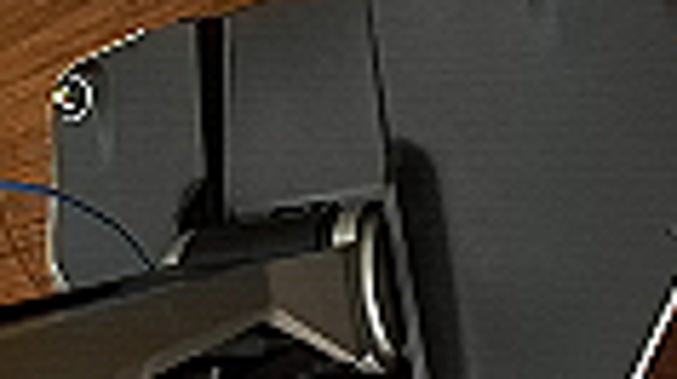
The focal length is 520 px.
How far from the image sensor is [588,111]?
1.287 ft

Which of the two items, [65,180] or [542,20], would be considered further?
[65,180]

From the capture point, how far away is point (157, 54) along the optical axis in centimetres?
55.9

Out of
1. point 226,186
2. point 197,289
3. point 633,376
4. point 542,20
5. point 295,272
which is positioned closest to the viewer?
point 197,289

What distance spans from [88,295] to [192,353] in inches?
1.94

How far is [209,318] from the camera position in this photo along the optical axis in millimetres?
227

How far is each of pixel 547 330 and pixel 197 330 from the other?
0.27 m

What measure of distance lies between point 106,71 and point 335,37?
278 millimetres

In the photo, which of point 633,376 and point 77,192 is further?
point 77,192

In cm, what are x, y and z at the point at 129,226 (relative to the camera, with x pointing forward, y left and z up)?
(54.7, 22.7, -4.0)

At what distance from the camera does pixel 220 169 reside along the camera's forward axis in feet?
1.76

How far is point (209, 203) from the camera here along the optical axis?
20.44 inches

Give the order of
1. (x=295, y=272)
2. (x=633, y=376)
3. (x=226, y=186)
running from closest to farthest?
1. (x=295, y=272)
2. (x=633, y=376)
3. (x=226, y=186)

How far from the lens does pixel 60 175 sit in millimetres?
602

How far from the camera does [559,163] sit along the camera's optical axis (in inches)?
15.57

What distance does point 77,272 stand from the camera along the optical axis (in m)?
0.59

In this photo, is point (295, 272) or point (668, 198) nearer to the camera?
point (295, 272)

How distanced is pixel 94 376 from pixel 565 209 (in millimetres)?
334

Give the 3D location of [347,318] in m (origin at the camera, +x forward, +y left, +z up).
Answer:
(0.329, -0.005, -0.081)

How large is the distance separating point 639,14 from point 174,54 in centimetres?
42.7

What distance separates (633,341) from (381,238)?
0.595 ft

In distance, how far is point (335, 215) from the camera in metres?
0.37

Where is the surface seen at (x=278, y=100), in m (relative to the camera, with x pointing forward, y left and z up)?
(0.533, 0.063, 0.093)
